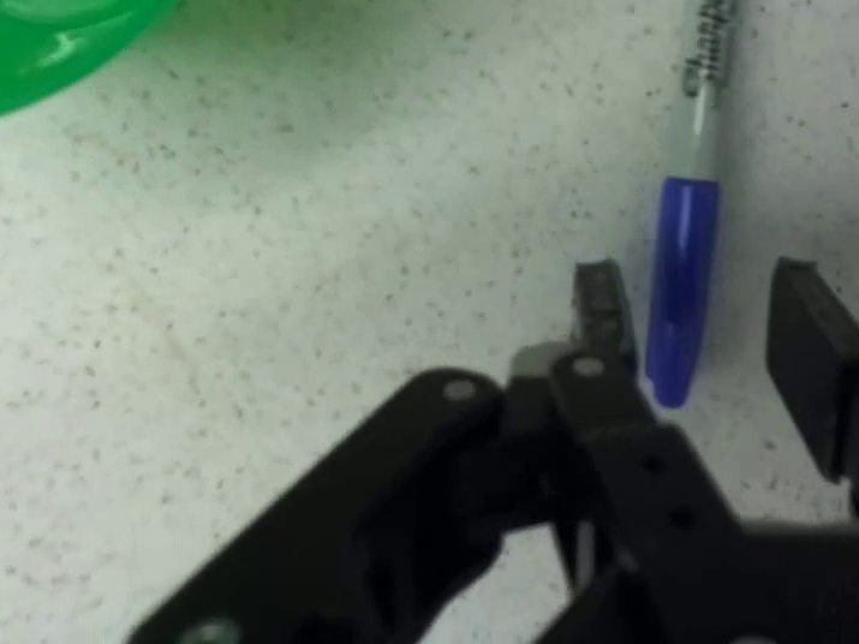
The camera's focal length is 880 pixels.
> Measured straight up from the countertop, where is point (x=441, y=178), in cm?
approx. 0.0 centimetres
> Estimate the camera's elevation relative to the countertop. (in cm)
approx. 18.8 centimetres
